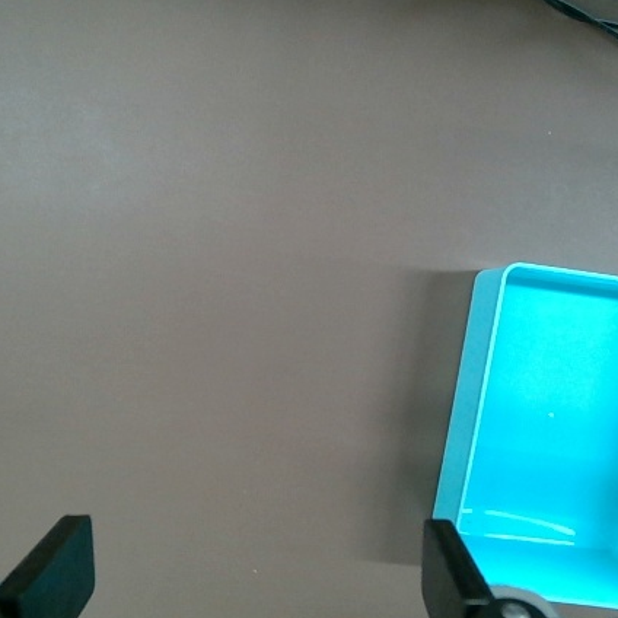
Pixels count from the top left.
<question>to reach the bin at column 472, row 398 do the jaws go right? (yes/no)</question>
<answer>yes</answer>
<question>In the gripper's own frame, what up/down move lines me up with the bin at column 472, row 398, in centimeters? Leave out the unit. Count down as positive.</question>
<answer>5</answer>
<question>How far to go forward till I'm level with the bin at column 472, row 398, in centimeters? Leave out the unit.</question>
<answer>38</answer>
